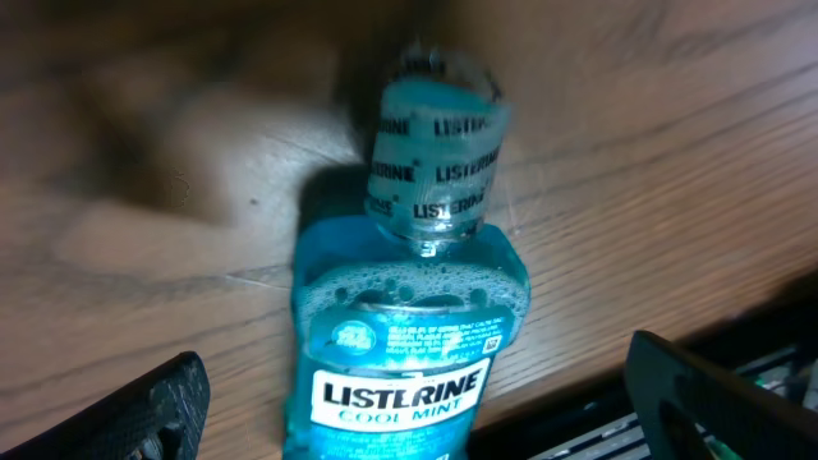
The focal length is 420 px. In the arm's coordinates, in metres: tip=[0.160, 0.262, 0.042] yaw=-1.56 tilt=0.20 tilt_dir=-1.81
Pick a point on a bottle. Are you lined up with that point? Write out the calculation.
Bottle: pixel (413, 288)
Going straight down, the gripper lands at: (395, 340)
Gap right in the image ≈ 0.005 m
Gap up in the image ≈ 0.014 m
Image right, in the arm's axes = (cos(yaw), sin(yaw)) = (cos(-1.56), sin(-1.56)) = (0.011, -1.000)
Image up, in the arm's axes = (-sin(yaw), cos(yaw)) = (1.000, 0.011)
Move = gap right * image right + gap up * image up = 0.005 * (0.011, -1.000) + 0.014 * (1.000, 0.011) = (0.014, -0.005) m
Goal = tip + move = (0.160, 0.262) + (0.014, -0.005) = (0.174, 0.257) m
Distance to move = sqrt(0.014^2 + (-0.005)^2) = 0.015 m
Lined up (within 0.02 m)? 0.015 < 0.02, so yes
